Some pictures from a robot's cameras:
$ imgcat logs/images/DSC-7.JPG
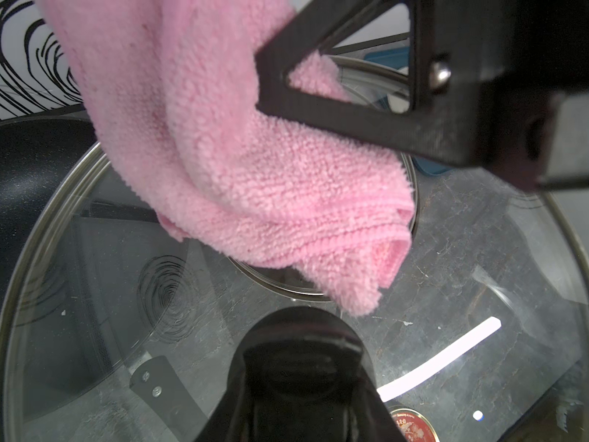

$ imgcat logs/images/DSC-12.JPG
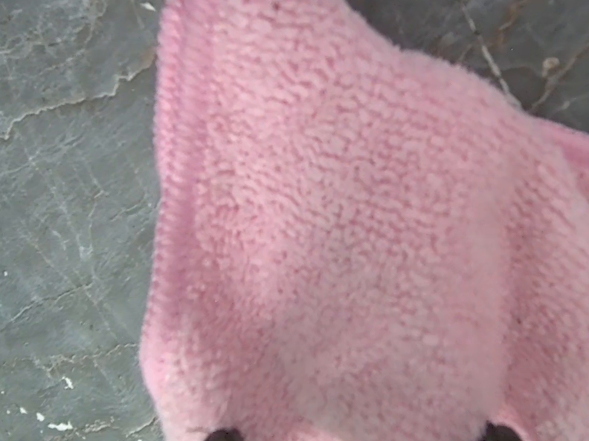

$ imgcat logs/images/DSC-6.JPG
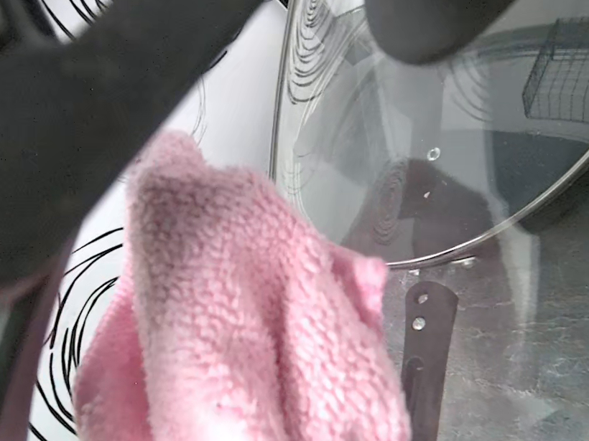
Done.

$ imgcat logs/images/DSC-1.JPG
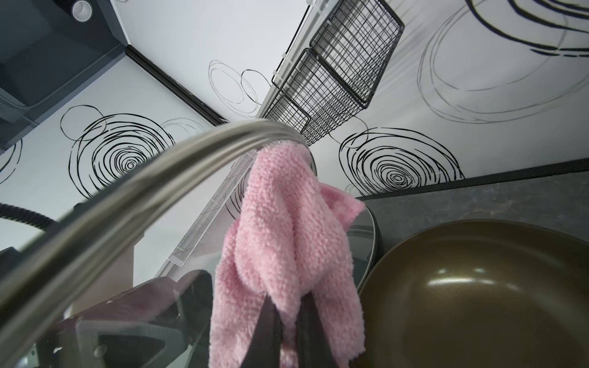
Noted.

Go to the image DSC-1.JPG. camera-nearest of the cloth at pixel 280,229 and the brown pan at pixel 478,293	the cloth
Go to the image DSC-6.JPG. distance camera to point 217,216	91 mm
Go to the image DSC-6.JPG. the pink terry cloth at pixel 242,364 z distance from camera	81 mm
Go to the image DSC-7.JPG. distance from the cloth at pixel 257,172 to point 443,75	59 mm
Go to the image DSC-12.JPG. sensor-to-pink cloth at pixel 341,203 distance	100 mm
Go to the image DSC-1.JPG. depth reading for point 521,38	259 mm
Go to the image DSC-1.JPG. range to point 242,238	89 mm
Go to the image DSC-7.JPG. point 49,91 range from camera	419 mm
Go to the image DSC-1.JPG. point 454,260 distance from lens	305 mm
